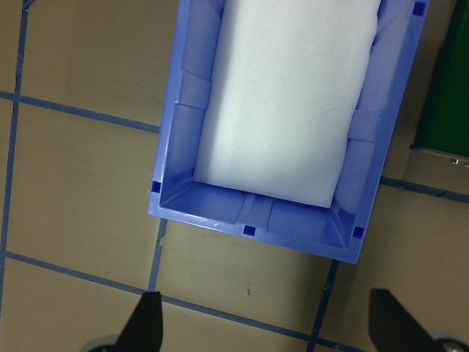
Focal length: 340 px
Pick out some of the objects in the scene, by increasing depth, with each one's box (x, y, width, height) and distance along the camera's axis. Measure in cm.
- blue plastic bin: [148, 0, 281, 263]; 34.6 cm
- white foam sheet: [194, 0, 186, 208]; 39.2 cm

